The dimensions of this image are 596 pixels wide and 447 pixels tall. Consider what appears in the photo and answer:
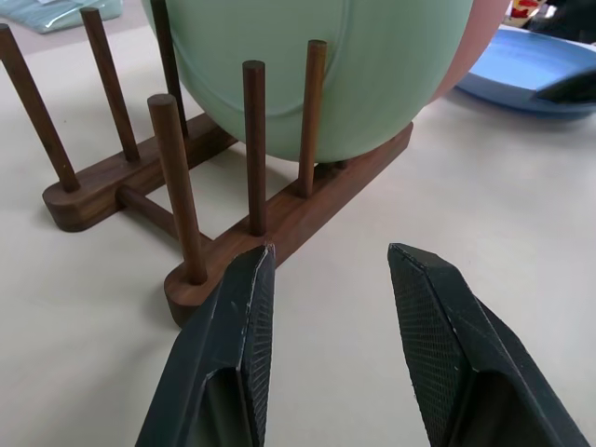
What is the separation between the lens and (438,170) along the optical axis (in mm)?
246

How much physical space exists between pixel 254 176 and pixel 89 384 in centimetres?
9.8

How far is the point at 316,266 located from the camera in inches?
7.10

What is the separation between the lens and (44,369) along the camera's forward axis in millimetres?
134

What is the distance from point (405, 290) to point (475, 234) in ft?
0.433

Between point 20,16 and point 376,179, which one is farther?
point 20,16

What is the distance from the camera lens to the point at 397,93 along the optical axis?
154mm

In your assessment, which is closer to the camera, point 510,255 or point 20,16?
point 510,255

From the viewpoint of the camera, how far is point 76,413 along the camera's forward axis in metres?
0.124

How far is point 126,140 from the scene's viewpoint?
0.654 feet

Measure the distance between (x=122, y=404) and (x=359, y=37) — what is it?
15.8 cm

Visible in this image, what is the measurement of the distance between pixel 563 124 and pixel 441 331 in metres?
0.334

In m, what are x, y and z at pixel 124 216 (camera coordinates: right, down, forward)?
(-0.094, -0.005, 0.200)

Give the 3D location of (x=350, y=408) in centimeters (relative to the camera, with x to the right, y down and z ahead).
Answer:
(1.8, 6.4, 12.8)

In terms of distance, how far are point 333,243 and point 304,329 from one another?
5.5cm

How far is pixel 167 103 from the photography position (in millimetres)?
95

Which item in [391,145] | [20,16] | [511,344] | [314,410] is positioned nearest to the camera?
[511,344]

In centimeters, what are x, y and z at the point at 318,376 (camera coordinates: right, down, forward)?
(0.8, 5.6, 13.7)

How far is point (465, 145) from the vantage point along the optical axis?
10.76 inches

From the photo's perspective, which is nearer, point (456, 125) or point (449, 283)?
point (449, 283)

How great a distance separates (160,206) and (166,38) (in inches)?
3.49

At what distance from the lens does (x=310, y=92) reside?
15.4cm

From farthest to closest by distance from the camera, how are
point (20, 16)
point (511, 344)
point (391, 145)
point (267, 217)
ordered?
point (20, 16) > point (391, 145) > point (267, 217) > point (511, 344)
